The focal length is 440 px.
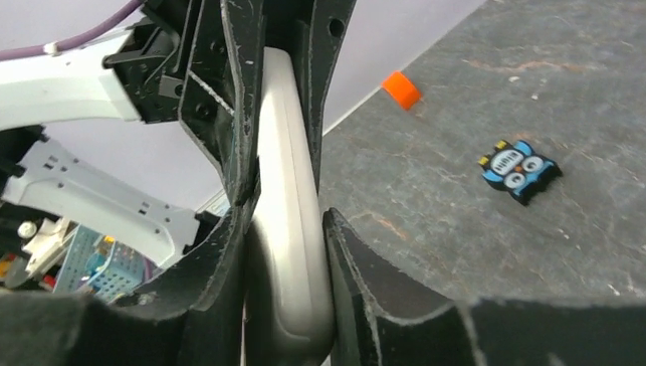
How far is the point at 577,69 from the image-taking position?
0.493 m

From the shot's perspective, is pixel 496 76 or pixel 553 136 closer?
pixel 553 136

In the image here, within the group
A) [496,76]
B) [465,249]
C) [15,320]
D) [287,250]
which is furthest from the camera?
[496,76]

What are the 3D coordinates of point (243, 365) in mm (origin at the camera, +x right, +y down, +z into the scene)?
(-21, 47, 112)

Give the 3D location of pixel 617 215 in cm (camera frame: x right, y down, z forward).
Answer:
(24.5, 2.7, 38.0)

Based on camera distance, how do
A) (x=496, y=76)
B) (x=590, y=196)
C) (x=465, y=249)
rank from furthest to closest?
(x=496, y=76) > (x=465, y=249) > (x=590, y=196)

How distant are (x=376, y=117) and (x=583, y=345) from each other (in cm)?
65.8

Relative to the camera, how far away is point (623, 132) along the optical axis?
0.419 m

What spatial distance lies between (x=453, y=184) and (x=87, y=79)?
0.388 meters

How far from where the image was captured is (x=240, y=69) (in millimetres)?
155

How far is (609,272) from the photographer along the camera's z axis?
36.0cm

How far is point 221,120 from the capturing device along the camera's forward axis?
0.182 meters

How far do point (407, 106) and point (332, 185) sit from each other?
0.160 metres

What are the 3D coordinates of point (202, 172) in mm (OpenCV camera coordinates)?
(-235, -21, 830)

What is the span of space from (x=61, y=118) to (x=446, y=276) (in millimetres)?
382

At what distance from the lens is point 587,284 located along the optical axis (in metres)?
0.365

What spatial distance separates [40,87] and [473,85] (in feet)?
1.627

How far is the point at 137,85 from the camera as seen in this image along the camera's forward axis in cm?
29.8

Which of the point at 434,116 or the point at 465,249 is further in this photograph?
the point at 434,116

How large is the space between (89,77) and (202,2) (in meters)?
0.169

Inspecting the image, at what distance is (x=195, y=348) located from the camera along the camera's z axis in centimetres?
5.6

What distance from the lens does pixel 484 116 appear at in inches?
21.20

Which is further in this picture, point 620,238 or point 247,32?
point 620,238
